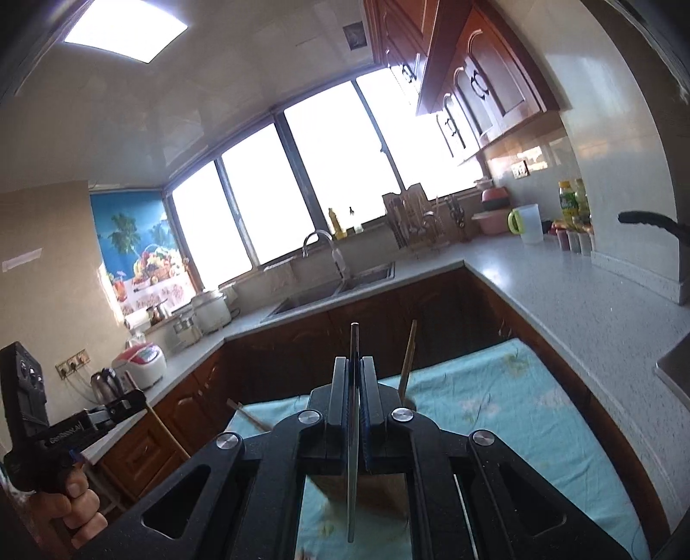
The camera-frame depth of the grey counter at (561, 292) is 0.51m.
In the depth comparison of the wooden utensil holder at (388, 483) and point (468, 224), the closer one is the wooden utensil holder at (388, 483).
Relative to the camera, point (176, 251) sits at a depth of 2.06m.
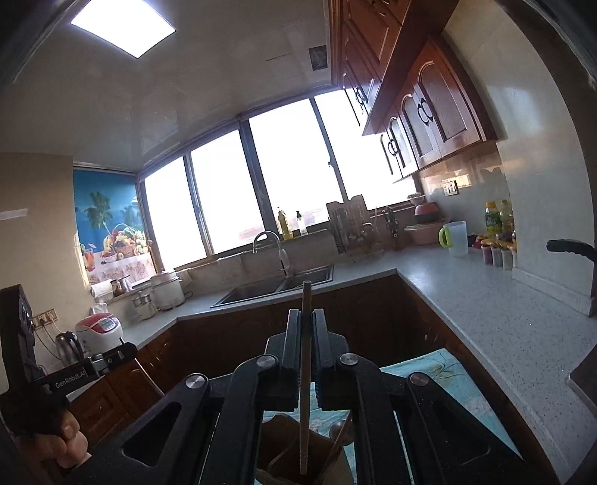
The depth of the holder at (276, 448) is 0.24m.
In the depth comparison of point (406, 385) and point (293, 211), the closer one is point (406, 385).
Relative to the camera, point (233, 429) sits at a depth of 0.05m.
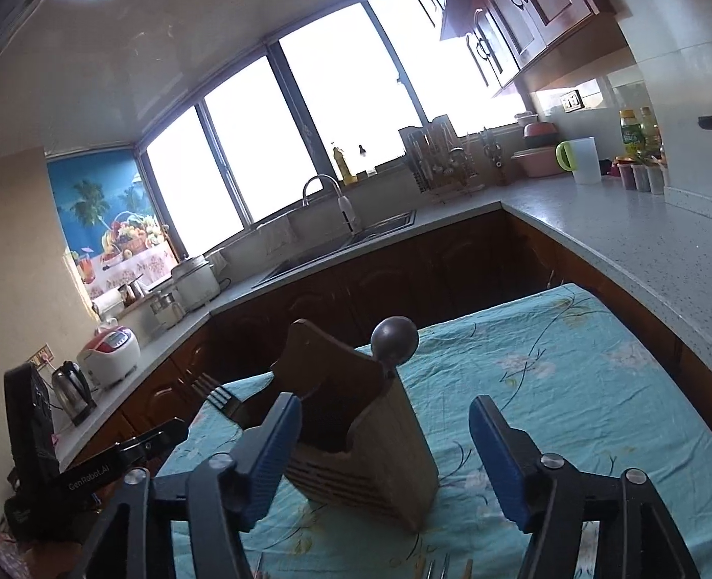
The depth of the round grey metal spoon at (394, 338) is 0.21m.
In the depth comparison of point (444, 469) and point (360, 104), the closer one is point (444, 469).
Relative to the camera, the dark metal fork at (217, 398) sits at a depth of 0.25m.
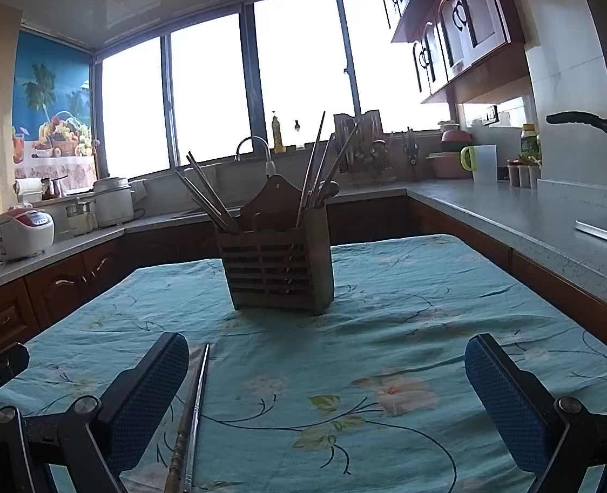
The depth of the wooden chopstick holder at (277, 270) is 0.44m.
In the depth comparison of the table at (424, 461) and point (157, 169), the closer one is the table at (424, 461).
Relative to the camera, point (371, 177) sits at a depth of 1.76m.
